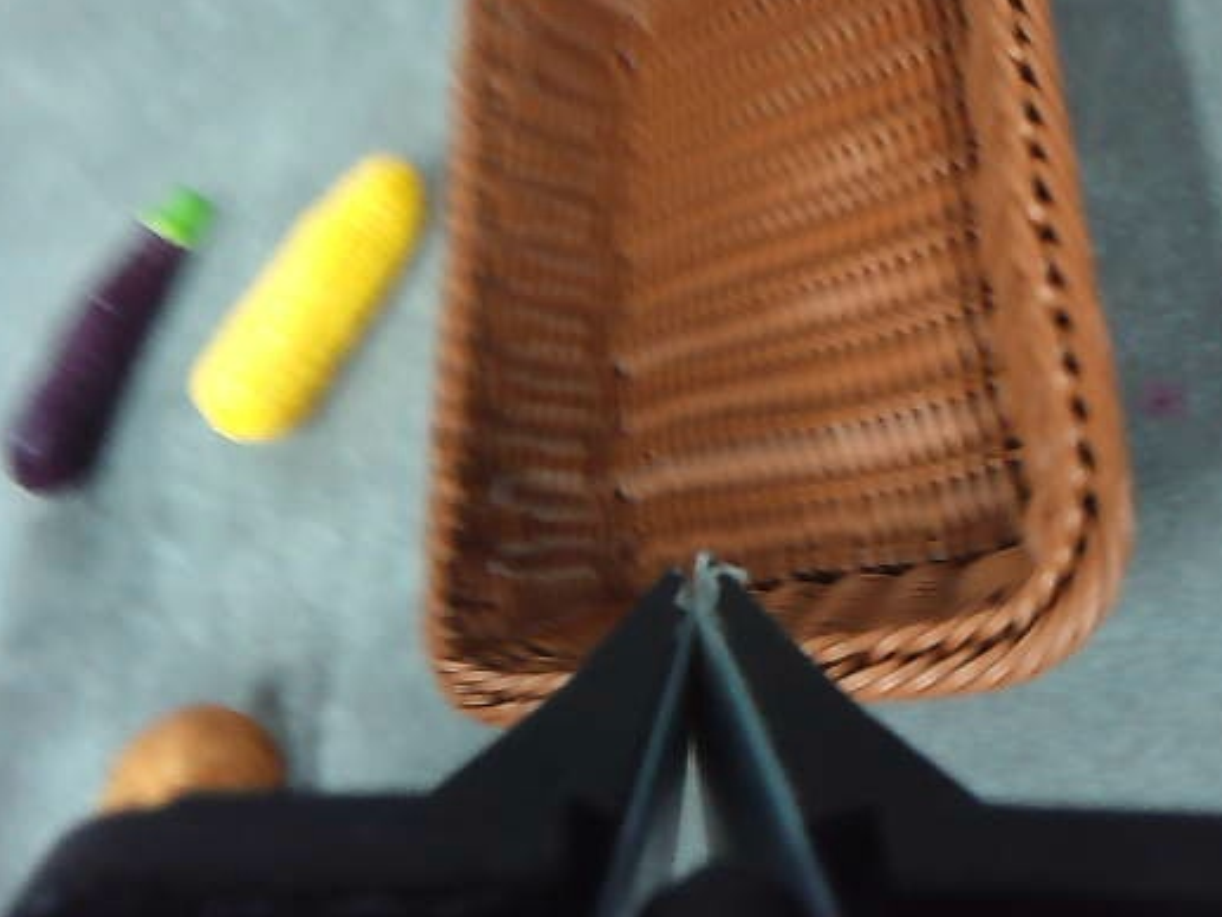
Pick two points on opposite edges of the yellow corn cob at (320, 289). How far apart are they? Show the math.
True size ≈ 13.5 cm
Edge pixels: (222, 431), (408, 163)
Size in the image = √((408 − 222)² + (431 − 163)²) = 326 px
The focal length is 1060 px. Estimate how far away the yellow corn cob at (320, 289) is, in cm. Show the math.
Depth = focal length × true size ÷ size in the image = 1060 × 13.5 ÷ 326 = 43.9 cm
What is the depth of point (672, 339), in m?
0.35
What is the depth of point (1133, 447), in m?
0.27
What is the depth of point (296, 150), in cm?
53.3
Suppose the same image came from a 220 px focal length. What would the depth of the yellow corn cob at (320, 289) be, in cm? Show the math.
Depth = focal length × true size ÷ size in the image = 220 × 13.5 ÷ 326 = 9.1 cm
